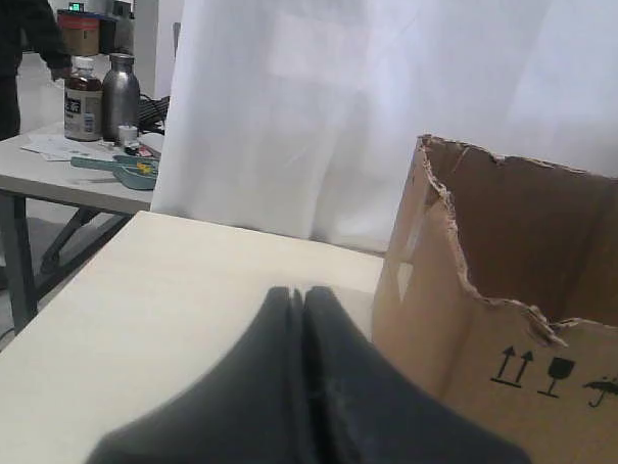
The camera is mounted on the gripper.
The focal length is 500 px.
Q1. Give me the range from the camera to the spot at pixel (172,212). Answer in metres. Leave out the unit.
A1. 0.724

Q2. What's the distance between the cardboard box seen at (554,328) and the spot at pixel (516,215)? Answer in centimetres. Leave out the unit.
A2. 34.5

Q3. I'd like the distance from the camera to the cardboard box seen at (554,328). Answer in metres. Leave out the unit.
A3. 0.221

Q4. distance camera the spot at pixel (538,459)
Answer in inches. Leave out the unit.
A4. 10.0

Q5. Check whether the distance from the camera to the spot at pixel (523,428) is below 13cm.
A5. no

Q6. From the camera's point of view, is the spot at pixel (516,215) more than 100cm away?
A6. no

